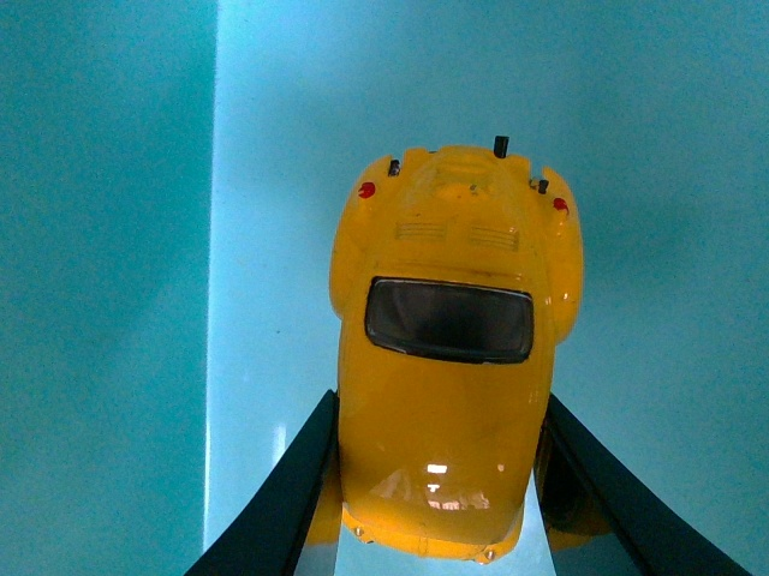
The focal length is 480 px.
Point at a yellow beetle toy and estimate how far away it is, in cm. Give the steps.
Position in the image: (451, 348)
Edges: (339, 349), (554, 349)
Span in pixels = 554 - 339 = 215 px
True span ≈ 3.5 cm
Depth = focal length * true span / span in pixels = 480 * 3.5 / 215 = 7.8 cm
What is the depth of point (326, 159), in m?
0.167
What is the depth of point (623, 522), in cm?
6.6
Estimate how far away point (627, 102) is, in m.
0.153
